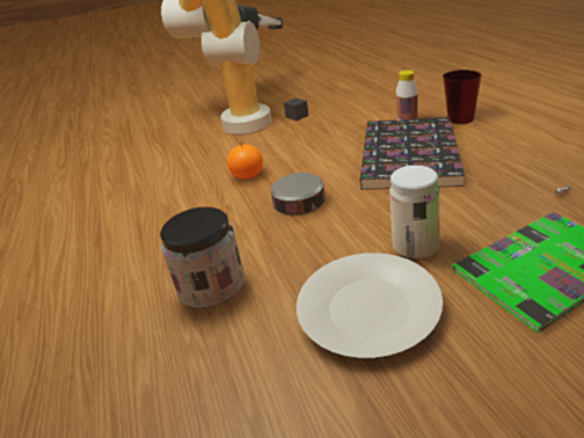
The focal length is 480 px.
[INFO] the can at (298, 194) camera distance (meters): 0.734
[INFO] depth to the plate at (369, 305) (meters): 0.559
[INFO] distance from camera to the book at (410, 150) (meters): 0.836
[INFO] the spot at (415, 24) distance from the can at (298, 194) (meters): 1.322
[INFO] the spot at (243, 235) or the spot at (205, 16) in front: spot at (243, 235)
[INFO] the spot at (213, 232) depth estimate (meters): 0.564
